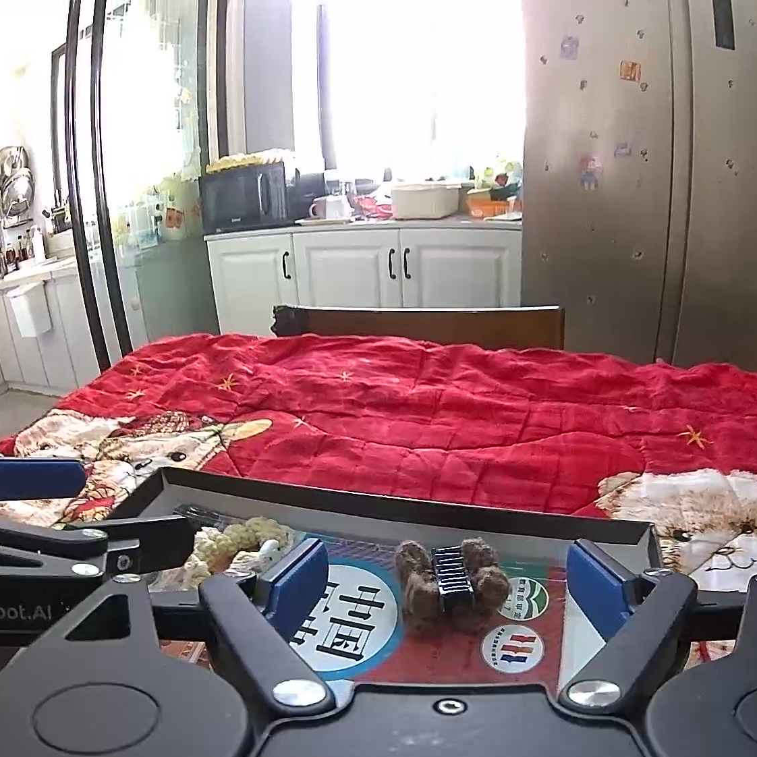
Operator: camera to the brown furry hair clip at pixel (457,585) distance pls
Give it in cm.
Robot: about 22.5 centimetres
Operator: how wide would u say the brown furry hair clip at pixel (457,585) is
Give it in cm.
Robot: about 5.0 centimetres
